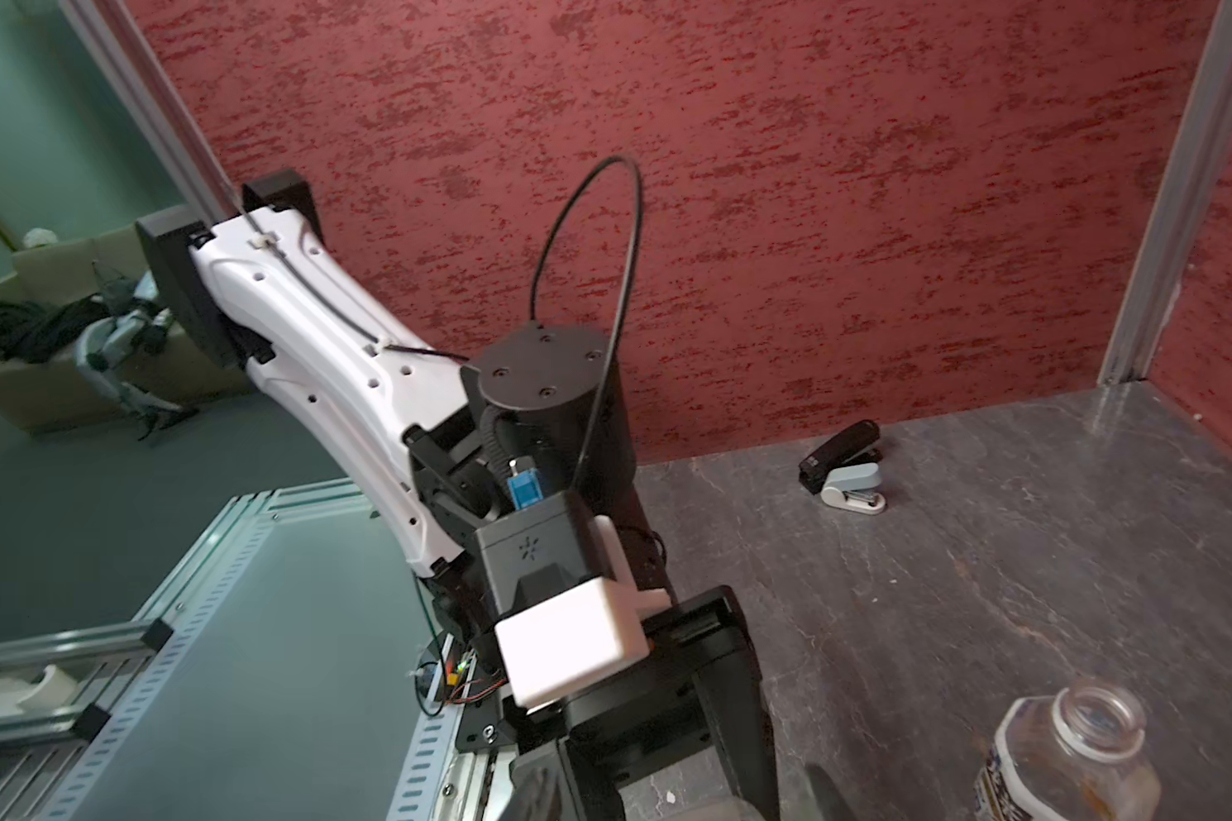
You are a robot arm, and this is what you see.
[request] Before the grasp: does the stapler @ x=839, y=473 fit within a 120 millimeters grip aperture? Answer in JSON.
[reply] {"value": true}
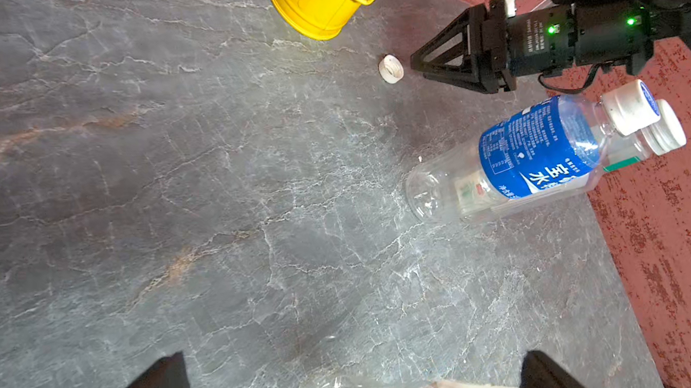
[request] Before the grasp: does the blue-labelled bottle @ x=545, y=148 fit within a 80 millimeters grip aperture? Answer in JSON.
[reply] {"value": true}
